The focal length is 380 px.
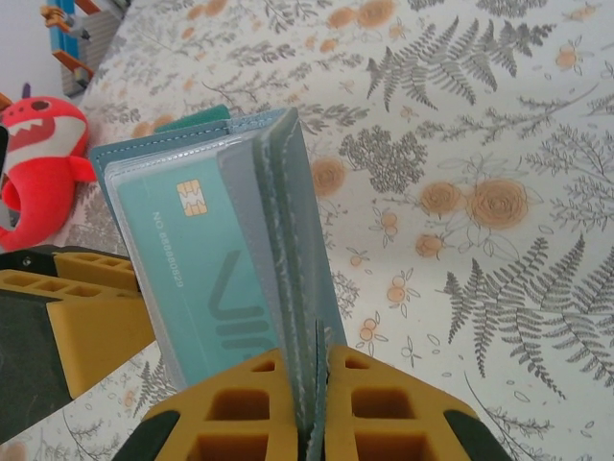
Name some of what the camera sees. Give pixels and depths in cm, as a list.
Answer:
- teal credit card (206, 279): 12.8 cm

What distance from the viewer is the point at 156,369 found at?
354mm

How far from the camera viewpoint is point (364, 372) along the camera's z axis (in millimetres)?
76

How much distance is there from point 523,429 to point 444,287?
0.096 meters

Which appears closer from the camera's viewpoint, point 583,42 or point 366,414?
point 366,414

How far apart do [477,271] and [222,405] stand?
237 mm

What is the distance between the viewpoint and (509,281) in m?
0.253

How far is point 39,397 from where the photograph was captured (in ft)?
0.425

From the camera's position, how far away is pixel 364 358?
8.3 centimetres

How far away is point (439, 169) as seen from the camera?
0.995 ft

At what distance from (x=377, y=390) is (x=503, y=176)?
257mm

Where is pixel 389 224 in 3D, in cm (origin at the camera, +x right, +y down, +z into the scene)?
(6.6, -0.4, 30.5)

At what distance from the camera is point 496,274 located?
0.848ft

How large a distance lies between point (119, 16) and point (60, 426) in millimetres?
722

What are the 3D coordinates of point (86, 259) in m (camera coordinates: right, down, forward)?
(-0.108, 0.015, 0.183)

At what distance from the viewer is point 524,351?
0.235 meters

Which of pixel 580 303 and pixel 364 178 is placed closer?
pixel 580 303
